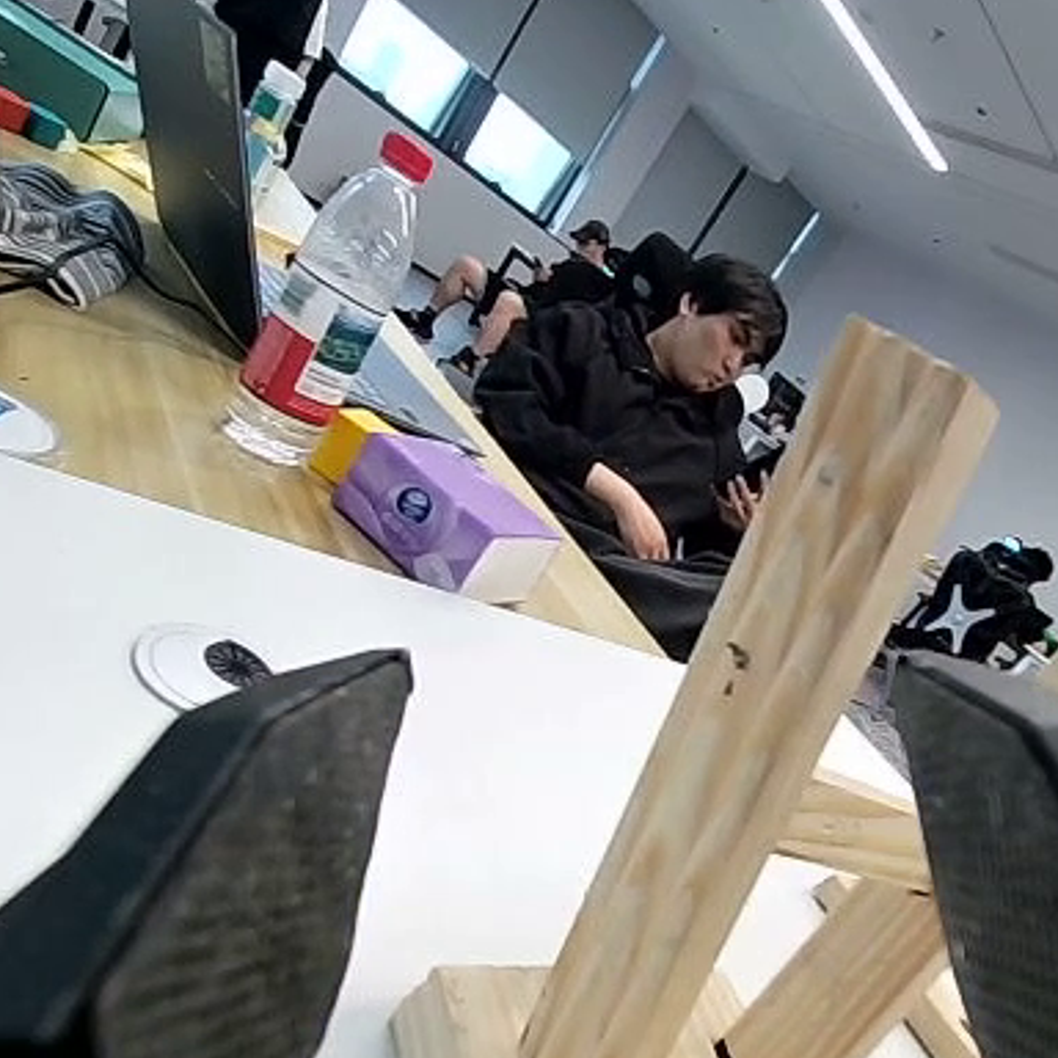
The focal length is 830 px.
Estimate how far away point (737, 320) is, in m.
1.432
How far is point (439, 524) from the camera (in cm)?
55.5
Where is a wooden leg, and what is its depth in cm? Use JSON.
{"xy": [894, 433], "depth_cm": 15.7}
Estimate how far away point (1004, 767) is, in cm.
7.1
